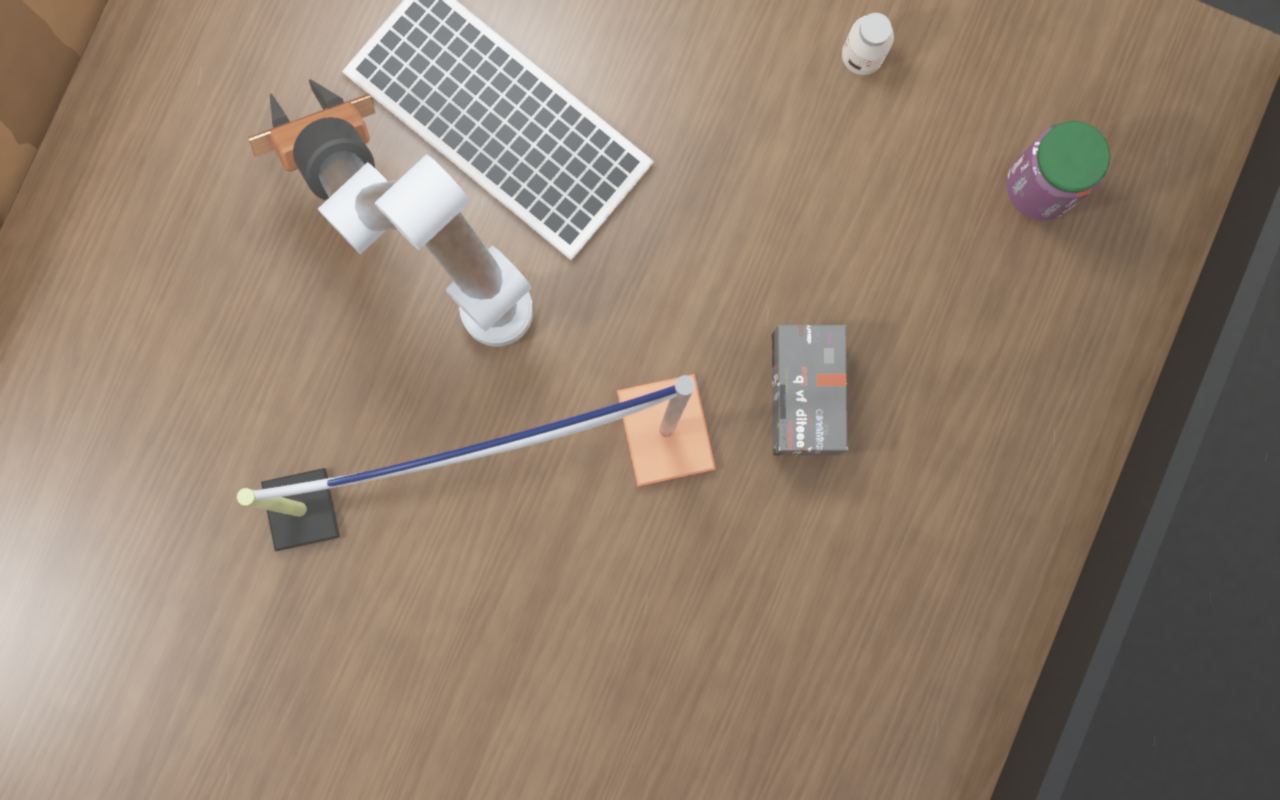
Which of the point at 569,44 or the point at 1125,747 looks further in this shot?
the point at 1125,747

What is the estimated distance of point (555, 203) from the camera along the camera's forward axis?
1902mm

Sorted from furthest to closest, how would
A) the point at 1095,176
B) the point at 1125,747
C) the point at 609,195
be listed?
the point at 1125,747 > the point at 609,195 > the point at 1095,176

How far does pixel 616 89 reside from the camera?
193.2cm

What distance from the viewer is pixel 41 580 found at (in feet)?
6.146

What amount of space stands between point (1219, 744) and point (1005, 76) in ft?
3.947

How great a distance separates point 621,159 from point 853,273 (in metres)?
0.261

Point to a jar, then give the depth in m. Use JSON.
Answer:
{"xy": [1058, 170], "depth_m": 1.789}

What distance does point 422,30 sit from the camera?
1919 millimetres

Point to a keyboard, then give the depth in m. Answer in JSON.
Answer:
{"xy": [499, 119], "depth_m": 1.909}

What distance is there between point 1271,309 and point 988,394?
3.371 ft

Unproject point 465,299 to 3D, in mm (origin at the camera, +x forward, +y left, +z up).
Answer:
(1730, 159, 92)

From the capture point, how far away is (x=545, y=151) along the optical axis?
1907 millimetres

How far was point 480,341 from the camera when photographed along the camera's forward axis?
6.200ft

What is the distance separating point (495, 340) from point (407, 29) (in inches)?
13.09

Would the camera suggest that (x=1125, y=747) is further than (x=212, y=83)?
Yes

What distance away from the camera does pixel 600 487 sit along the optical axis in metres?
1.893

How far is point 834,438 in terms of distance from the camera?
1.830m

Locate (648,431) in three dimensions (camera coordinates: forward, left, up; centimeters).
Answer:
(188.4, -0.8, -3.1)
